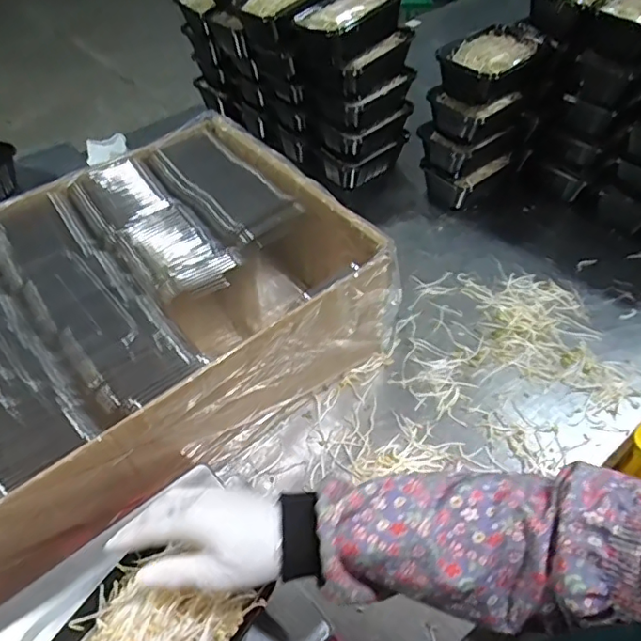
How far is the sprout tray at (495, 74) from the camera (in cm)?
88.4
